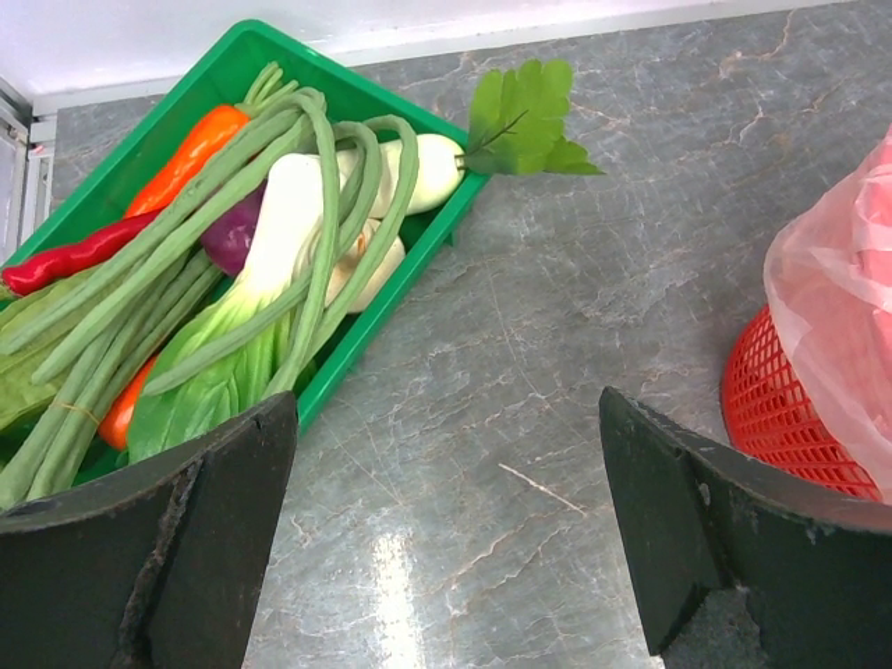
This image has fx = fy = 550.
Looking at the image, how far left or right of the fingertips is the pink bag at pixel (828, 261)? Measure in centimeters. Right by 14.6 cm
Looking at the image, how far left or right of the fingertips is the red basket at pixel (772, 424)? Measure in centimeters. Right by 18.6 cm
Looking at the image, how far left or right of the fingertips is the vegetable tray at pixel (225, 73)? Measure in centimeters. Left by 18.0 cm
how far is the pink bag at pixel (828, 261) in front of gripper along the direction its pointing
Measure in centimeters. 7.4 cm
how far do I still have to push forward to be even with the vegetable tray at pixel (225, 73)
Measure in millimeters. 362 mm
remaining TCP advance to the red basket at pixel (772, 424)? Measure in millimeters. 81 mm
